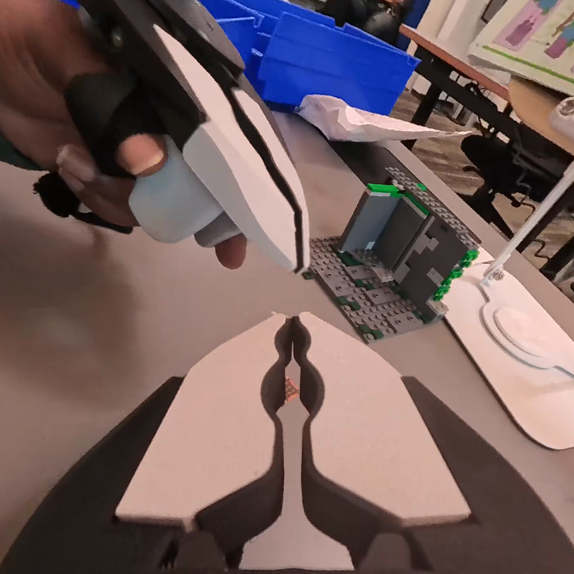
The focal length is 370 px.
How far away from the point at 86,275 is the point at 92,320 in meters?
0.040

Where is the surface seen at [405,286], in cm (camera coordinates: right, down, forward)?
(11.2, 0.4, 35.2)

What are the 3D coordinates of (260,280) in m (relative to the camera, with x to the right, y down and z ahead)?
(-0.021, -0.001, 0.306)

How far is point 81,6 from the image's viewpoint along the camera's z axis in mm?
136

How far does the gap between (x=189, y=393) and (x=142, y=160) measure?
0.089 m

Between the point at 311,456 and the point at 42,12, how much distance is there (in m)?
0.188

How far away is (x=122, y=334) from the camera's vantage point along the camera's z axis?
0.225 m

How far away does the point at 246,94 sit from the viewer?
190 millimetres

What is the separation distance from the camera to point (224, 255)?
187mm

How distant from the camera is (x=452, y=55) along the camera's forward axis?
1872 mm

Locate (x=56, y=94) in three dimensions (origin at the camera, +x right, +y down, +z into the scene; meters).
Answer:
(-0.094, -0.075, 0.168)

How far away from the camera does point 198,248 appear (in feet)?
1.021

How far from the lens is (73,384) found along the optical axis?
0.192 m

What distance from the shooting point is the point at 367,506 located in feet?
0.196

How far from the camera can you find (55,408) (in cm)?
18.0
